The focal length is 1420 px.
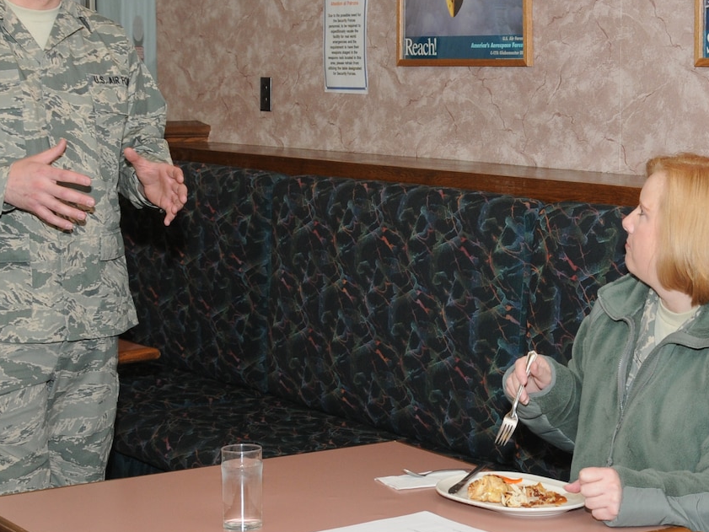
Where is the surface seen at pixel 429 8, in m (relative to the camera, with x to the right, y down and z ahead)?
(0.24, -0.82, 4.53)

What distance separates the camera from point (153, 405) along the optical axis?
4.47 metres

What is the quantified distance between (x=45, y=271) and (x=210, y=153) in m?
2.05

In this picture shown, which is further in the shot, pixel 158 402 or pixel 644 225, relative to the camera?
pixel 158 402

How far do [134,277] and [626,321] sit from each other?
2.96 meters

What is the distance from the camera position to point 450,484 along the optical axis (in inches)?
90.5

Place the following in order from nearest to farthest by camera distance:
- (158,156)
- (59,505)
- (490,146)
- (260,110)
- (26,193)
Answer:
(59,505), (26,193), (158,156), (490,146), (260,110)

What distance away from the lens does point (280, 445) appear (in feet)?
12.8

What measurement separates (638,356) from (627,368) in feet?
0.10

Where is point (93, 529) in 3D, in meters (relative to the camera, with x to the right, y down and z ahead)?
(-0.37, 0.38, 2.11)

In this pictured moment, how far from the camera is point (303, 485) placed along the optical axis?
2368mm

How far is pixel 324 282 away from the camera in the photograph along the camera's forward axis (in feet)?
14.0

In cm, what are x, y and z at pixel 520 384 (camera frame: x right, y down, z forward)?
(30, 21, 253)

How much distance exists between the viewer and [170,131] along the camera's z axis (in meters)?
5.54

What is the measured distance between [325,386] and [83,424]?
1.25m

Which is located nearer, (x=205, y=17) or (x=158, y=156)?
(x=158, y=156)

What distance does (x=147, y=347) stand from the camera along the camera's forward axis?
388cm

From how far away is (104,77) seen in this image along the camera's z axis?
314 cm

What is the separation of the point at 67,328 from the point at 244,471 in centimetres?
102

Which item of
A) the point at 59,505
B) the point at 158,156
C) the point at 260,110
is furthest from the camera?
the point at 260,110

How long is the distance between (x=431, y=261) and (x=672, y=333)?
1499 millimetres

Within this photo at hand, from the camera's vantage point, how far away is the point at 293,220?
14.4 feet

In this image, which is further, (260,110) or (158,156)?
(260,110)
